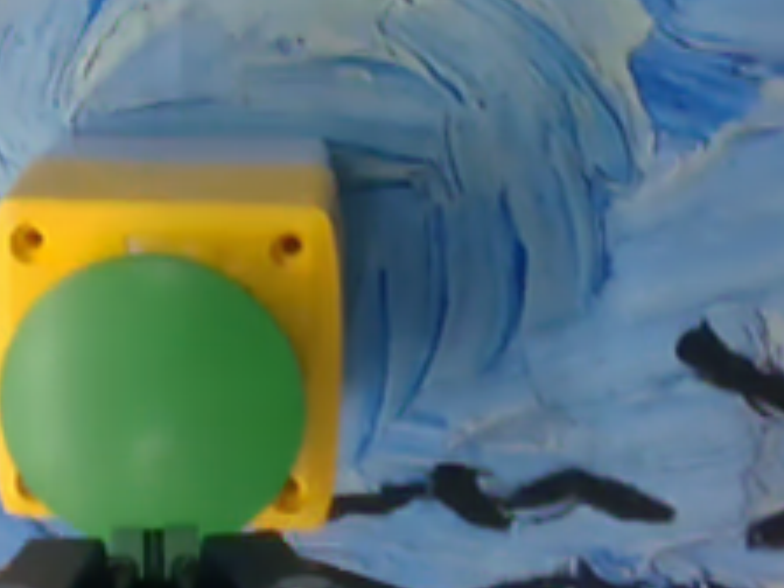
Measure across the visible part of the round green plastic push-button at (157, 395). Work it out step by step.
Real size ≈ 5.8 cm
Edges: (0, 401), (301, 390)
Size in pixels = sqrt((301 - 0)^2 + (401 - 390)^2) = 301 px
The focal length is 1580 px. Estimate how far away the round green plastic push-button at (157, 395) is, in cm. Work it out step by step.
Distance = focal length * real size / size in pixels = 1580 * 5.8 / 301 = 30.4 cm
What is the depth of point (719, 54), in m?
0.365
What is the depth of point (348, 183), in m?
0.380
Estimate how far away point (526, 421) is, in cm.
38.6
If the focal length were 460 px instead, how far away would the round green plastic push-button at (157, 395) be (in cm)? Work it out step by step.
Distance = focal length * real size / size in pixels = 460 * 5.8 / 301 = 8.9 cm
